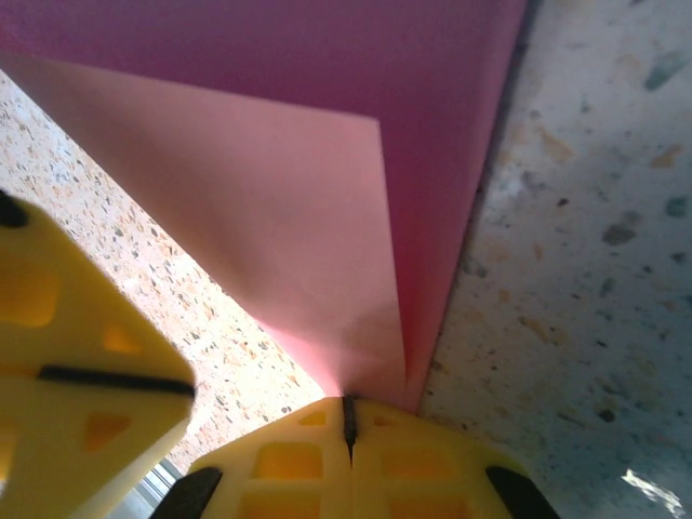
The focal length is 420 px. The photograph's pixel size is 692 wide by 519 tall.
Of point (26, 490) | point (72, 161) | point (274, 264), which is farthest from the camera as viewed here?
point (72, 161)

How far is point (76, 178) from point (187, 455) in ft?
0.41

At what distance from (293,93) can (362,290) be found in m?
0.03

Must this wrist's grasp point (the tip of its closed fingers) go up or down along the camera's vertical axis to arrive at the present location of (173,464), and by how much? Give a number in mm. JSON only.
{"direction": "down", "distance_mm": 63}

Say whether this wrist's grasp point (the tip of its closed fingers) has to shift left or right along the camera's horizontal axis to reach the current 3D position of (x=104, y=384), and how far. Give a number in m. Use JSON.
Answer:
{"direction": "left", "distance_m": 0.034}

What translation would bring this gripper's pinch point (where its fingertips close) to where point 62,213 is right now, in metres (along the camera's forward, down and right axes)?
(0.050, -0.052, -0.099)

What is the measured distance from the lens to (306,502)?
58mm

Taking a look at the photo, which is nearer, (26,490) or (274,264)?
(26,490)

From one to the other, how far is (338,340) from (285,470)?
0.02 metres

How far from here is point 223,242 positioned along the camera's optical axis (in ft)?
0.23

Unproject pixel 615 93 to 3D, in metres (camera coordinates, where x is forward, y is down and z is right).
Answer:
(0.042, -0.017, 0.027)

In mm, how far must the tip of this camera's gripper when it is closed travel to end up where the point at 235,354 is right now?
40

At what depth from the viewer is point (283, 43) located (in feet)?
0.18

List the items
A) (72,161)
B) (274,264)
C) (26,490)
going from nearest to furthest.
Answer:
(26,490) < (274,264) < (72,161)

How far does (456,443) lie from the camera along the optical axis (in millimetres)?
70

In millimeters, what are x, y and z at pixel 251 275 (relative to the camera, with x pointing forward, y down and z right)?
(72, 2, -16)

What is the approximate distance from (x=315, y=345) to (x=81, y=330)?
0.128 feet

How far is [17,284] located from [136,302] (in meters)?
0.09

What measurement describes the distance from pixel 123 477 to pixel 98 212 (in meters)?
0.09

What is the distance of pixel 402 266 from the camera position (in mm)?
59

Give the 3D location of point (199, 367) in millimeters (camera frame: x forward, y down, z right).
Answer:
(133, 32, -47)

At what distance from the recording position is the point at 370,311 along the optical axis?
66mm

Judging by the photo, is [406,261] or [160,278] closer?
[406,261]

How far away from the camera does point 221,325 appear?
0.11 meters

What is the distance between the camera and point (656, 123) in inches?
1.62

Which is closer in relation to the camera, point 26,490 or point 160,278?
point 26,490

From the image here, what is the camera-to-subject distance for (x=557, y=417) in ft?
0.21
